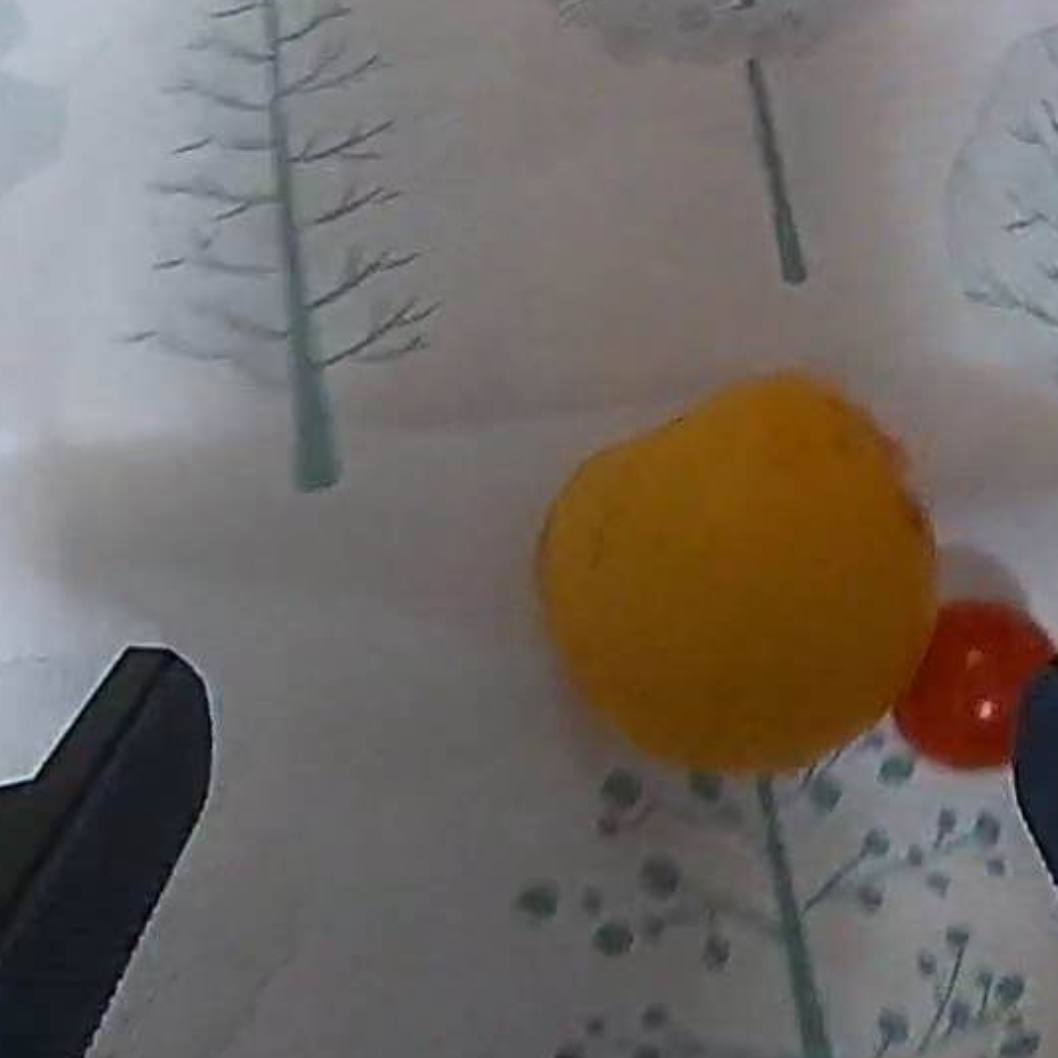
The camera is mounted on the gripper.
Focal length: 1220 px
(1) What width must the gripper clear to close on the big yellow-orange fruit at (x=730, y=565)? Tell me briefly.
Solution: Just about 1.9 inches.
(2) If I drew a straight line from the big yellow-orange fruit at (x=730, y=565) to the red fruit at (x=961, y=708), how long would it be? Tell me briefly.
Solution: approx 2.1 inches
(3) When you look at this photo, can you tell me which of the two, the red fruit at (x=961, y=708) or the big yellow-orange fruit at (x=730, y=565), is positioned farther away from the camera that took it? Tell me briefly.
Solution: The red fruit is more distant.
